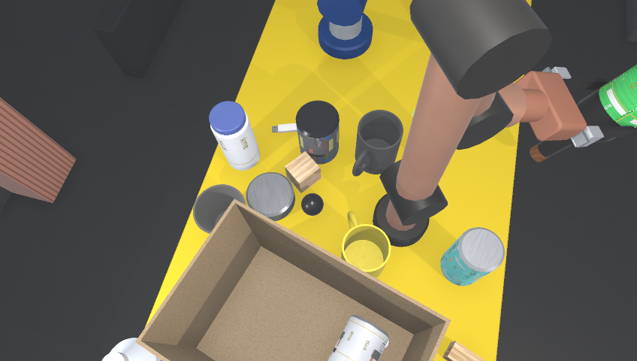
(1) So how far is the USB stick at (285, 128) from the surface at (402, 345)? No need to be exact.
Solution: Straight line: 44 centimetres.
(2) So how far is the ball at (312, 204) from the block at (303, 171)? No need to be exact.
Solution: Straight line: 6 centimetres.
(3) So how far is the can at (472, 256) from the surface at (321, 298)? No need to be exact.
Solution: Straight line: 25 centimetres.
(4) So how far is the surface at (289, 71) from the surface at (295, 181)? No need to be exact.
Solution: Straight line: 27 centimetres.
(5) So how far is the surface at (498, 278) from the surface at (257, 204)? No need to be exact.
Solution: Straight line: 43 centimetres.
